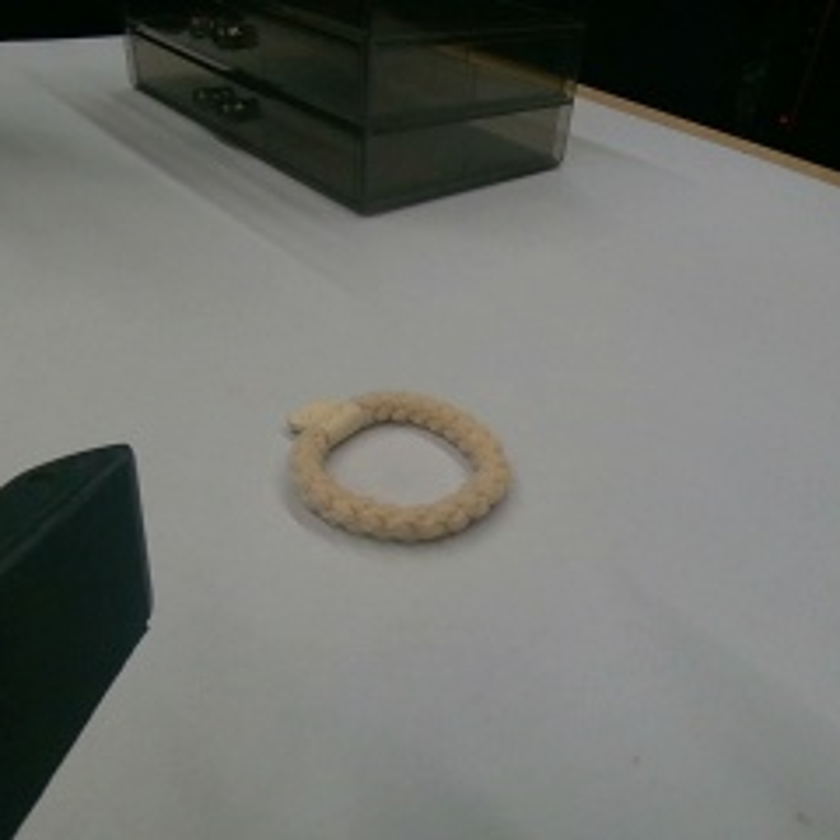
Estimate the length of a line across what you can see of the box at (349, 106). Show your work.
True span ~ 22.0 cm
Edge pixels: (173, 106), (572, 106)
Span in pixels = 572 - 173 = 399 px
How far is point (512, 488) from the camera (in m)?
0.196
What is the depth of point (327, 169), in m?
0.339
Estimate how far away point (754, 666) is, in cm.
15.6
